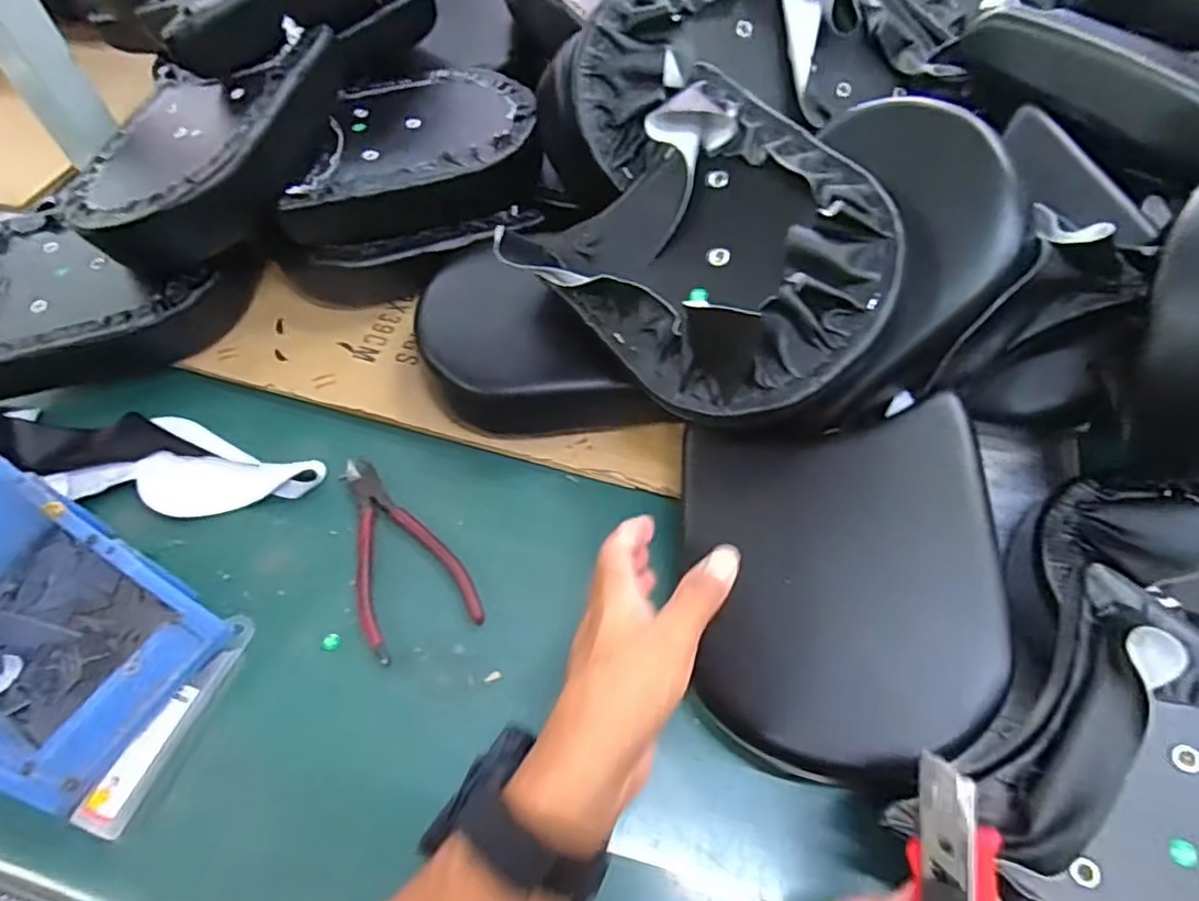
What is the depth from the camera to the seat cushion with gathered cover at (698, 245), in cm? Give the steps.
Opposite edges: (644, 120), (879, 335)
Real size across the view ≈ 19.1 cm
Size in pixels = √((879 − 644)² + (335 − 120)²) = 319 px
Focal length ≈ 650 px
Depth = focal length × real size ÷ size in pixels = 650 × 19.1 ÷ 319 = 38.9 cm
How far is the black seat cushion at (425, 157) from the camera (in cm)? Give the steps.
Opposite edges: (276, 208), (540, 154)
Real size across the view ≈ 23.3 cm
Size in pixels = √((540 − 276)² + (208 − 154)²) = 269 px
Depth = focal length × real size ÷ size in pixels = 650 × 23.3 ÷ 269 = 56.3 cm
